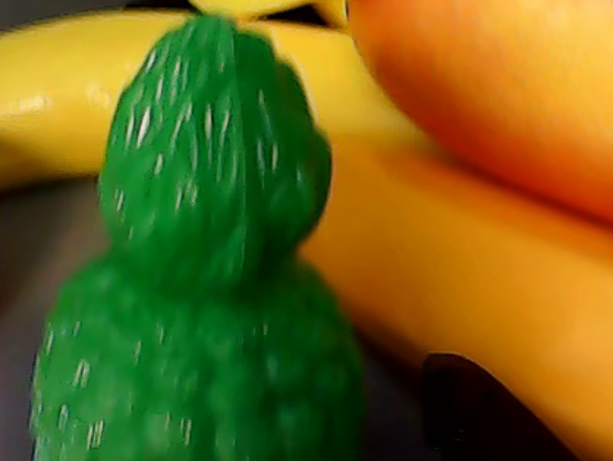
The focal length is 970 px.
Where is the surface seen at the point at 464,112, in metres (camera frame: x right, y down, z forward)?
(0.023, -0.017, 0.138)

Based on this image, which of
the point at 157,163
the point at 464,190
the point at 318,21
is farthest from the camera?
the point at 318,21

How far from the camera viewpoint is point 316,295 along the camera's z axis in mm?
114

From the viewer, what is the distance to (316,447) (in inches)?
4.23

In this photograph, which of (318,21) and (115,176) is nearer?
(115,176)

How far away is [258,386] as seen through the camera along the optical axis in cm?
10.4

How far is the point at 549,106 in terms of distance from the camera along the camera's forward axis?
127mm

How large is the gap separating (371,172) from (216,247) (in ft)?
0.198

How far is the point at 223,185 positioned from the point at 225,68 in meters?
0.012

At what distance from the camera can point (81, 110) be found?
0.214 meters

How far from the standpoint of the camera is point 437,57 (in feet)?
0.449

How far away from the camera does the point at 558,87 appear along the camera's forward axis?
0.410ft

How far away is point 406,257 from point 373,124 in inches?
1.82

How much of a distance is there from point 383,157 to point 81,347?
69 mm

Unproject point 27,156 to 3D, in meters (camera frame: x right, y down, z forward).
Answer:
(-0.064, -0.017, 0.219)

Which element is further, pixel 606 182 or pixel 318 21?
pixel 318 21

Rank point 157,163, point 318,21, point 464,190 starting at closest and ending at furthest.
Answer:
point 157,163 < point 464,190 < point 318,21

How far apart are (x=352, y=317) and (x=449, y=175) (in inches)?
1.07

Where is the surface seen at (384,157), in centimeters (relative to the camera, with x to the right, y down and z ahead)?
(1.3, -1.2, 16.0)

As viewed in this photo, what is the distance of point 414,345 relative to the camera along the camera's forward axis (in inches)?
5.57

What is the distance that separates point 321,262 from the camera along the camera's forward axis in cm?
15.4

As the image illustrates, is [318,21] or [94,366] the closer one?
[94,366]

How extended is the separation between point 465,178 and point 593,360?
39mm
